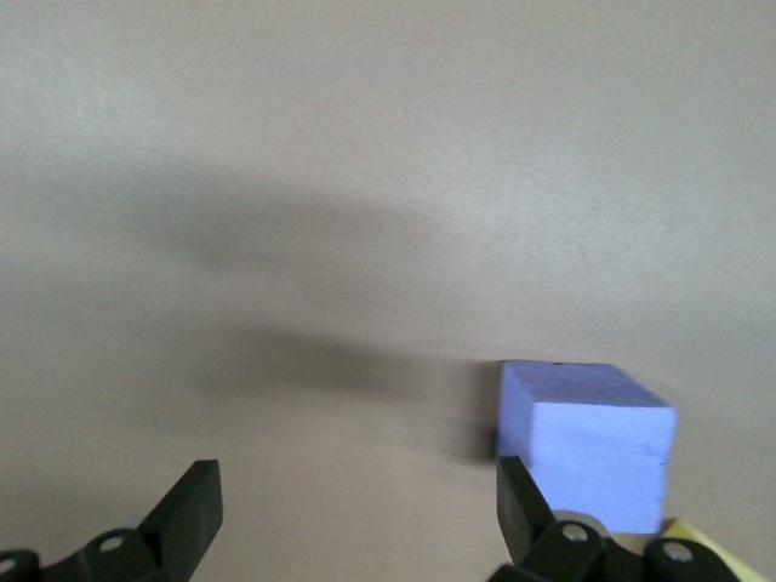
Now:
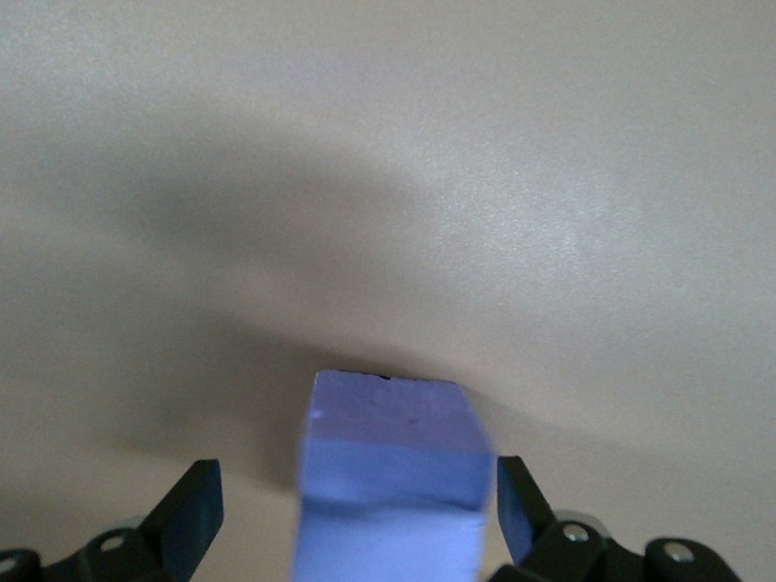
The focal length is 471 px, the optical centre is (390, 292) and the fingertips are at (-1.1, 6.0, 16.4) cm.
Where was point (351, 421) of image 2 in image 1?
[559, 391]
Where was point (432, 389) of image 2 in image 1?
[597, 370]
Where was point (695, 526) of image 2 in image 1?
out of view
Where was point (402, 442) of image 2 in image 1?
[606, 403]
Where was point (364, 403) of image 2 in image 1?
[557, 380]
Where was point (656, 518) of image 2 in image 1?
out of view
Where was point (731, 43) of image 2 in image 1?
out of view
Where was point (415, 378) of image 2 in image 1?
[579, 363]
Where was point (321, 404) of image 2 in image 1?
[527, 381]
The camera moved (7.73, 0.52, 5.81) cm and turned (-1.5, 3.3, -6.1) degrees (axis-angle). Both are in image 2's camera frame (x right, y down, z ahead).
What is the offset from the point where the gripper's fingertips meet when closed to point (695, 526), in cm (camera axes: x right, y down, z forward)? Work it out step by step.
Match in image 1: out of view, so can't triangulate
Depth by eye ≈ 20.9 cm
Right of the camera ≈ 13.7 cm
Down from the camera ≈ 10.5 cm
Offset = (right, down, depth) - fingertips = (13.7, 10.5, 20.9) - (-1.1, 6.0, 16.4) = (14.8, 4.5, 4.5) cm
Between the fingers? no
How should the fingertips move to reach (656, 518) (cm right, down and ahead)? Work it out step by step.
Match in image 1: out of view, so can't triangulate
Depth by eye ≈ 20.8 cm
Right of the camera ≈ 11.9 cm
Down from the camera ≈ 10.1 cm
Offset = (right, down, depth) - fingertips = (11.9, 10.1, 20.8) - (-1.1, 6.0, 16.4) = (13.0, 4.1, 4.4) cm
Between the fingers? no
